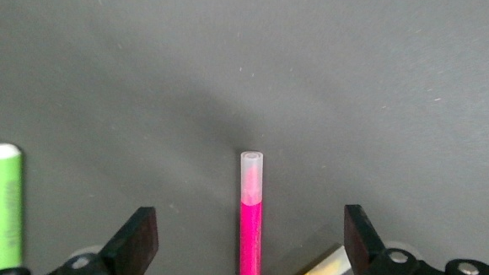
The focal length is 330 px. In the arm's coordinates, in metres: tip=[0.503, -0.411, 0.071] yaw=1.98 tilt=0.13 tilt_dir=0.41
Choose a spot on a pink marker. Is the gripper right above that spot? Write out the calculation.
Pink marker: pixel (250, 251)
Spot straight below the gripper: (257, 170)
Offset right in the image ~ -0.007 m
Offset up in the image ~ -0.066 m
Image right, in the arm's axes = (cos(yaw), sin(yaw)) = (cos(1.98), sin(1.98)) = (-0.398, 0.917)
Image up, in the arm's axes = (-sin(yaw), cos(yaw)) = (-0.917, -0.398)
Move = offset right * image right + offset up * image up = -0.007 * (-0.398, 0.917) + (-0.066) * (-0.917, -0.398) = (0.063, 0.020) m
Target = tip + move = (0.503, -0.411) + (0.063, 0.020) = (0.566, -0.391) m
Length of the move = sqrt(0.063**2 + 0.020**2) = 0.066 m
Lined up (within 0.02 m)? 0.066 >= 0.02, so no
